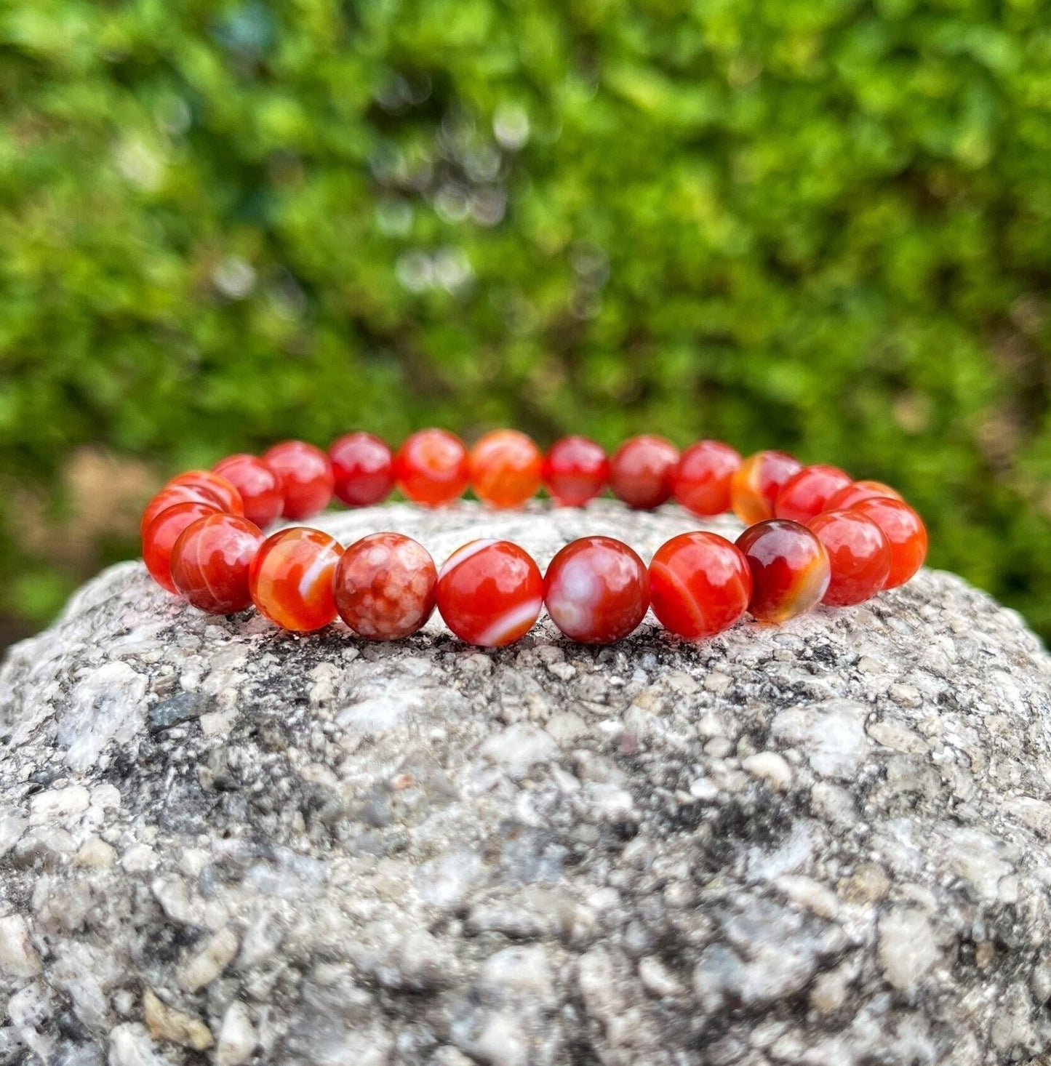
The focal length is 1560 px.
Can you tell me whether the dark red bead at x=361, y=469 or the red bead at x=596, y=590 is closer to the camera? The red bead.
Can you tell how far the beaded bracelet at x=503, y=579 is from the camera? About 122 millimetres.
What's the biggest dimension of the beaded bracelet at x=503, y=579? About 65 millimetres.
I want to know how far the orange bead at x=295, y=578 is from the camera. About 124 millimetres.
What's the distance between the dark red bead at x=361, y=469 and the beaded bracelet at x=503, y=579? About 45 millimetres.
